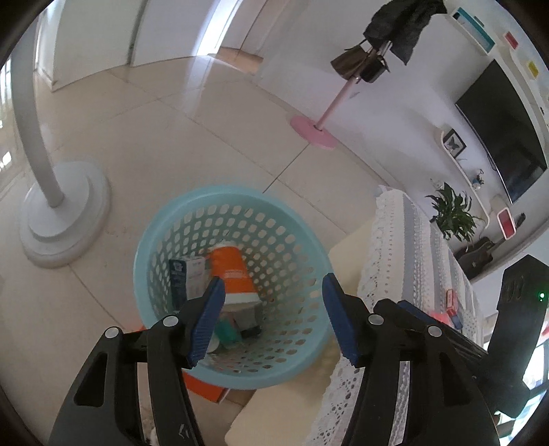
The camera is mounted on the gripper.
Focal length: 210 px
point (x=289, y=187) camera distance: 92.1 cm
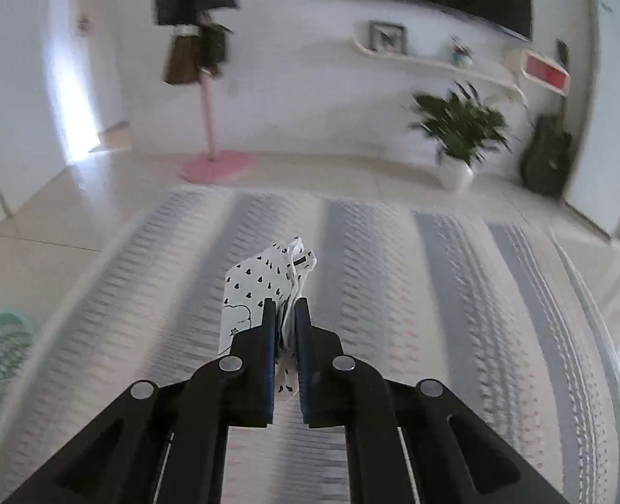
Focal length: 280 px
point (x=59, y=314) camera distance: 21.7 cm
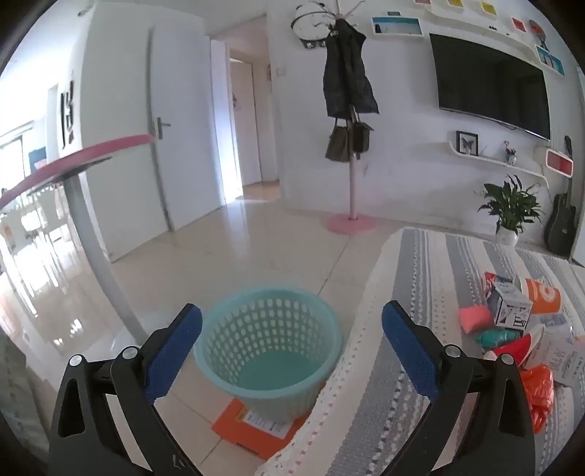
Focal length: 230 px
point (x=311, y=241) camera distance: 146.4 cm
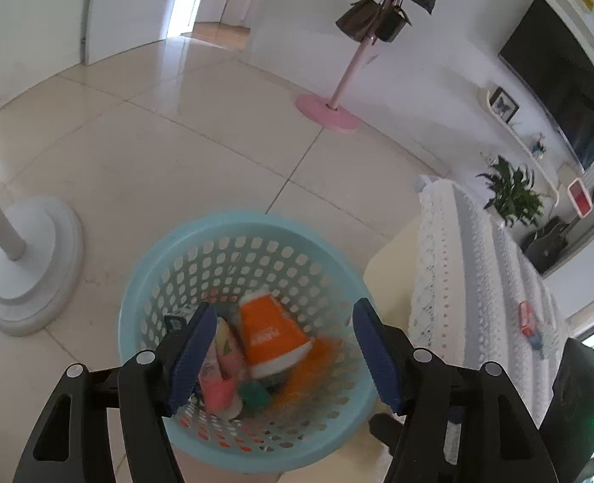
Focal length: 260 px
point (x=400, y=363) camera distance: 7.4 cm
